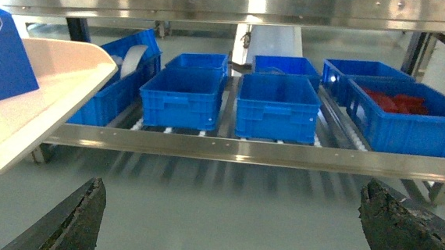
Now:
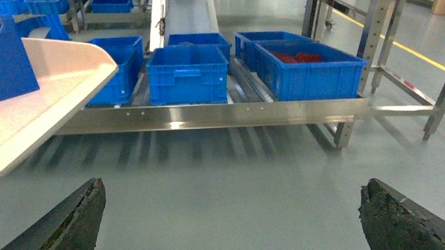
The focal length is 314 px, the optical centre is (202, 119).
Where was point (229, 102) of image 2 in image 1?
[316, 144]
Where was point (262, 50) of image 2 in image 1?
[356, 88]
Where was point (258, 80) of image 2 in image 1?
[348, 118]
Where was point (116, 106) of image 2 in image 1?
[202, 133]
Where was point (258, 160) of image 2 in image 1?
[336, 203]
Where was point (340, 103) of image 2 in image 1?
out of view
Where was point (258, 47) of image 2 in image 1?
[352, 83]
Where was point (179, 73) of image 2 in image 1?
[269, 110]
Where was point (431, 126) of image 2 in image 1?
out of view
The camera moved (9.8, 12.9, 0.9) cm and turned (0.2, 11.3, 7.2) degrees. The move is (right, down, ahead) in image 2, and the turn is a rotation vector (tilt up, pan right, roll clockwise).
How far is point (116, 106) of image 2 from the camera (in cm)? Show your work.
Same point in image 1: (202, 133)
Lens distortion: small
With the camera's turn undone = (202, 133) rotated by (-0.2, -11.3, -7.2) degrees = (141, 138)
Parallax in y = 138 - 106 = 32 px
Pixels from centre = 138 - 119 = 19 px
Depth = (focal length * move down - pixels from centre * move ahead) / parallax = (314 * 12.9 - 19 * 0.9) / 32 = (4050.6 - 17.1) / 32 = 4033.5 / 32 = 126.0 cm
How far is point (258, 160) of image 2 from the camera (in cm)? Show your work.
Same point in image 1: (336, 203)
Lens distortion: small
With the camera's turn undone = (336, 203) rotated by (-0.2, -11.3, -7.2) degrees = (277, 186)
Parallax in y = 186 - 160 = 26 px
Pixels from centre = 186 - 119 = 67 px
Depth = (focal length * move down - pixels from centre * move ahead) / parallax = (314 * 12.9 - 67 * 0.9) / 26 = (4050.6 - 60.3) / 26 = 3990.3 / 26 = 153.5 cm
